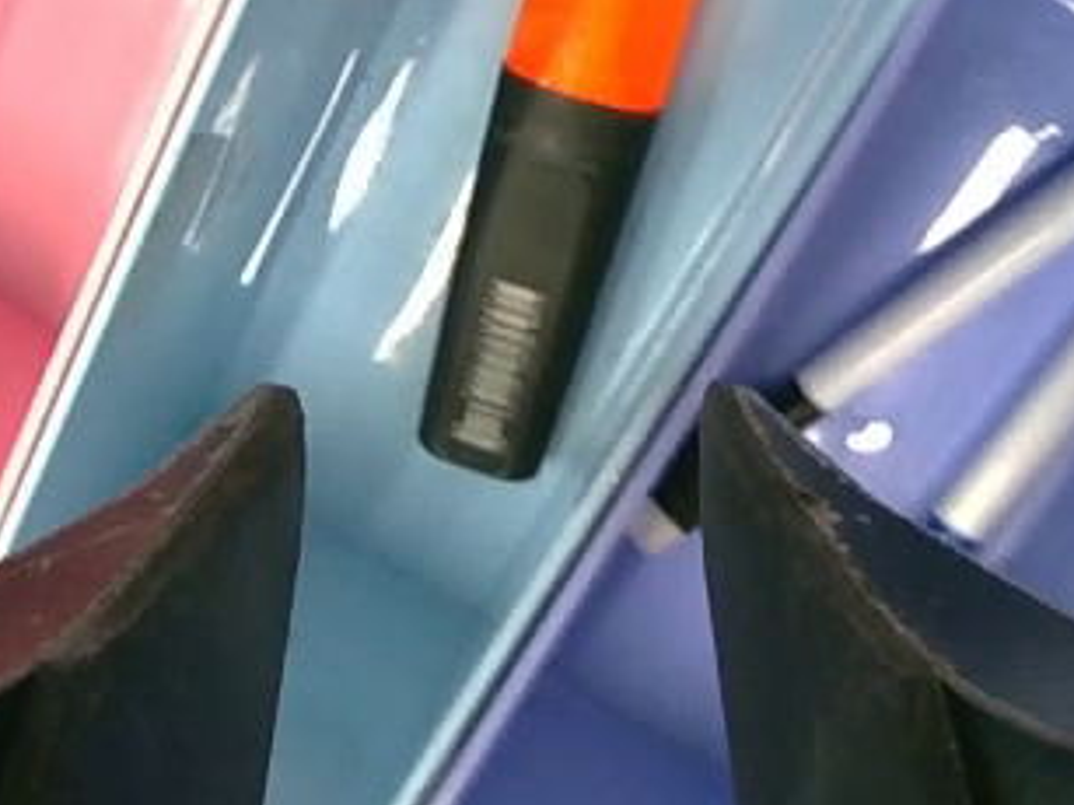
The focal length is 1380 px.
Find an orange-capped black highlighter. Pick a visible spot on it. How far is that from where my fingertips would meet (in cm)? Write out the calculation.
Where the fingertips would meet: at (500, 415), depth ≈ 14.9 cm
Orange-capped black highlighter: at (599, 33), depth ≈ 21.6 cm
Ahead = object depth − fingertip depth = 21.6 − 14.9 = 6.7 cm
Right of the fingertips ≈ 1.4 cm
Down from the fingertips ≈ -5.1 cm
Total distance = √(ahead² + right² + down²) = √(6.7² + 1.4² + (-5.1)²) = 8.5 cm
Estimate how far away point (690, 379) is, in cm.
17.3
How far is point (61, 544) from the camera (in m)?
0.098
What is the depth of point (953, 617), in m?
0.085
